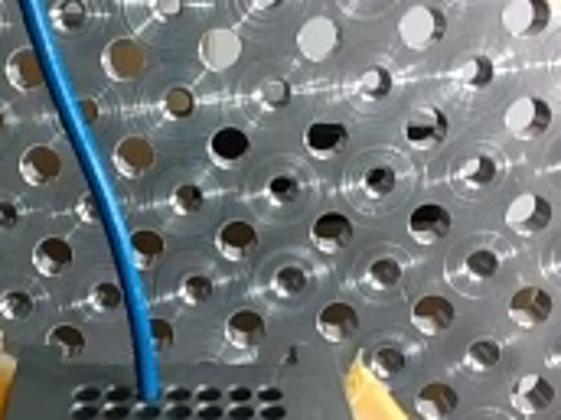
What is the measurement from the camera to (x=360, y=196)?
0.685 ft

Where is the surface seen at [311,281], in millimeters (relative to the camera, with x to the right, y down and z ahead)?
(7, 15, 212)

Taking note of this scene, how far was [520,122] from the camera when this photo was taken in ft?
0.68

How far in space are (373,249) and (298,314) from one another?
0.02 metres

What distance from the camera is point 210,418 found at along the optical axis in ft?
0.38

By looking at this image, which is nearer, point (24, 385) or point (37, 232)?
point (24, 385)

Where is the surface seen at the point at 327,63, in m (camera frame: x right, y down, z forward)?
(0.009, -0.030, 0.203)

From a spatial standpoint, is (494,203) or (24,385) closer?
(24,385)

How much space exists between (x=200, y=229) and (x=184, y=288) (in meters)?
0.01

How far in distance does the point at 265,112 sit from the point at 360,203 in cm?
2.8

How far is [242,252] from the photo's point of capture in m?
0.21

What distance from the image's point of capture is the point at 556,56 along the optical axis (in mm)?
206

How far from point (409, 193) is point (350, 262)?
0.062 feet

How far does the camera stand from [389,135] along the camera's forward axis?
0.678 ft

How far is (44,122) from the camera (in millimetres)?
201

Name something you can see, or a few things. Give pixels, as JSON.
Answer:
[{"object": "blue cable", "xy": [83, 148]}]

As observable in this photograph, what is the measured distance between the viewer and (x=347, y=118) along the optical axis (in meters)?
0.20
